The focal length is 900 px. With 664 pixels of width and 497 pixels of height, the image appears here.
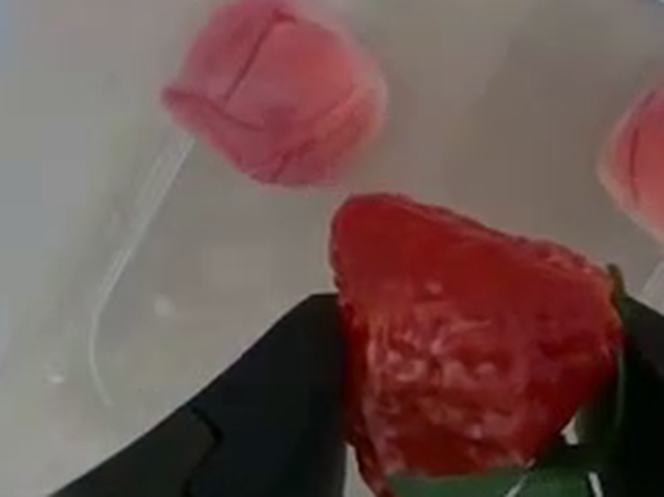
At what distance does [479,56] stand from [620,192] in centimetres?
3.0

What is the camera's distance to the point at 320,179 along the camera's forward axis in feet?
0.466

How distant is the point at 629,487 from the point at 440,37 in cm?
7.9

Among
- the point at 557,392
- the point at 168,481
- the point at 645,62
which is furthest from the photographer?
the point at 645,62

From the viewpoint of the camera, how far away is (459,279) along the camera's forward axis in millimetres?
91

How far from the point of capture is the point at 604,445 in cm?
8.7

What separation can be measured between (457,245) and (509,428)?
2.0 cm

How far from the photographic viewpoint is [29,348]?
15.3cm

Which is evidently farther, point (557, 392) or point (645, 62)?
point (645, 62)

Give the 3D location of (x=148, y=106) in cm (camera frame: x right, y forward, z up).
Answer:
(-2.9, 14.3, 2.3)

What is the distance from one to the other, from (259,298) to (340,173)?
2.5cm

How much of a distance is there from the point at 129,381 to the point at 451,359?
0.268 feet

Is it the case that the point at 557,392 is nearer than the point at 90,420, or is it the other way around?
the point at 557,392

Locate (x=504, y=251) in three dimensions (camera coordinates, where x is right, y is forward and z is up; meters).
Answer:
(0.018, 0.095, 0.000)

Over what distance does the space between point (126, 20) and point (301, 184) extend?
0.038m

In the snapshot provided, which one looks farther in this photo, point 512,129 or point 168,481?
point 512,129

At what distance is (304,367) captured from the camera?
8.4 cm

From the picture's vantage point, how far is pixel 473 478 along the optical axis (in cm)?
8.7

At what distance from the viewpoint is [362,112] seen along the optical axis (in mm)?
136

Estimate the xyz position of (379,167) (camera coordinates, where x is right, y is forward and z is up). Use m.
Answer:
(0.008, 0.144, 0.013)

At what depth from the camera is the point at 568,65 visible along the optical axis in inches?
5.47

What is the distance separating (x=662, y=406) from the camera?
0.079 m

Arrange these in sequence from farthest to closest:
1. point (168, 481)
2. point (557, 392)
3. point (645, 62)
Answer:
point (645, 62), point (557, 392), point (168, 481)
